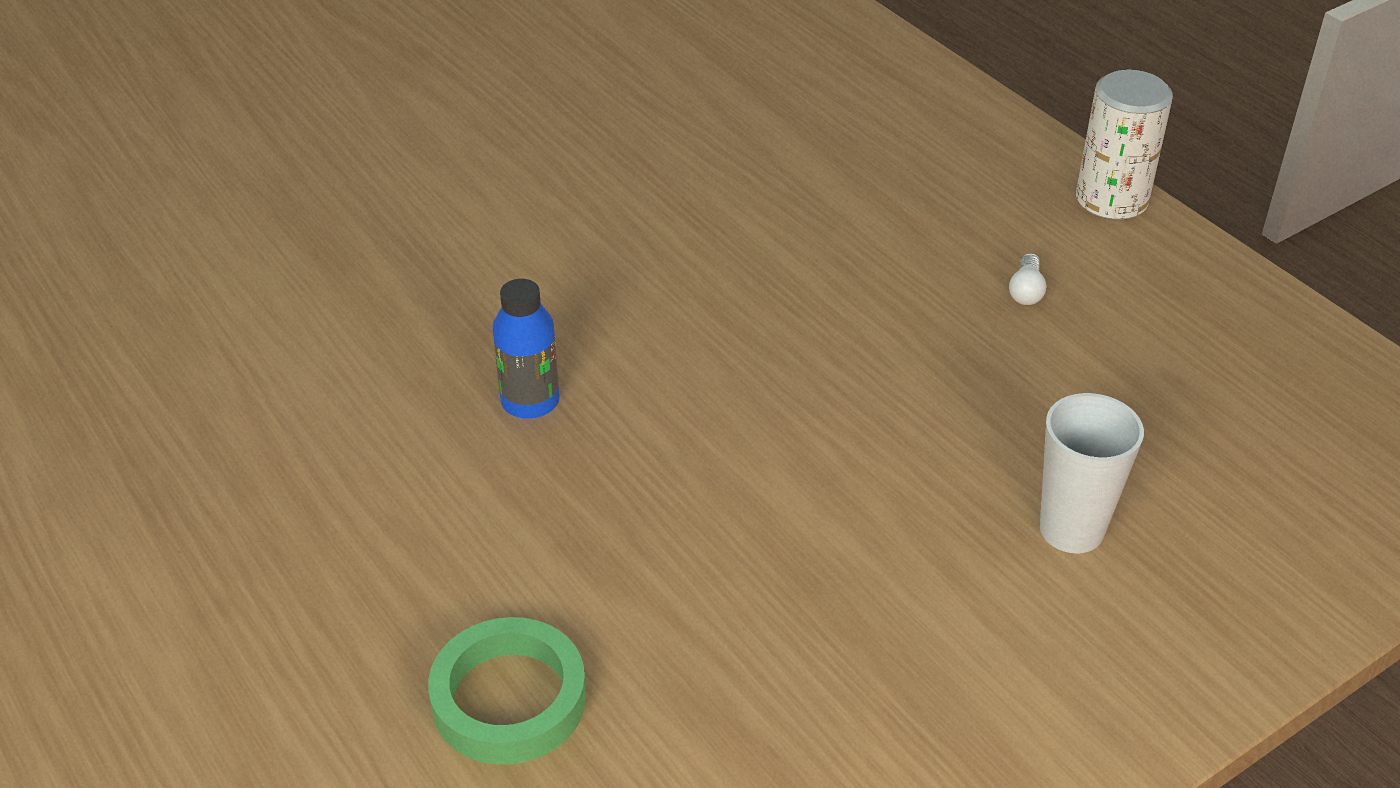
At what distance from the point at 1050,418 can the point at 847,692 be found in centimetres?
24.0

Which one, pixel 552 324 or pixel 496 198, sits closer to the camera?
pixel 552 324

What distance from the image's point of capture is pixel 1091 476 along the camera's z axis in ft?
3.82

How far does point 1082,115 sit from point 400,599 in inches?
82.23

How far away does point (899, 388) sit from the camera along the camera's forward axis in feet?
4.47

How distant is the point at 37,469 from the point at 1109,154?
3.046 feet

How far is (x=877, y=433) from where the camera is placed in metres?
1.32

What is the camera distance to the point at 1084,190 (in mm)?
1521

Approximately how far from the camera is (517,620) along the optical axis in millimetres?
1156

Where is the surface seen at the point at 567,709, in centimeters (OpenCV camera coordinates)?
(-8.7, 20.7, 110.2)

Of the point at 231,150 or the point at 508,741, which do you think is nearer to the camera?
the point at 508,741

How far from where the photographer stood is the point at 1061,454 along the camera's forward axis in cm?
116.6

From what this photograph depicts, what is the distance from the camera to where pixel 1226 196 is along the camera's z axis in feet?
9.20

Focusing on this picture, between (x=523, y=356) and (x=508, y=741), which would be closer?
(x=508, y=741)

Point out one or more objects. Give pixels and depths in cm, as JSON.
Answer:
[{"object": "can", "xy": [1123, 144], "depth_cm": 146.4}]

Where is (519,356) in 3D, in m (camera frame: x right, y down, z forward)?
(-0.139, -0.029, 1.291)

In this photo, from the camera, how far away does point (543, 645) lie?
3.760ft

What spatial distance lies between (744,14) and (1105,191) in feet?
1.57
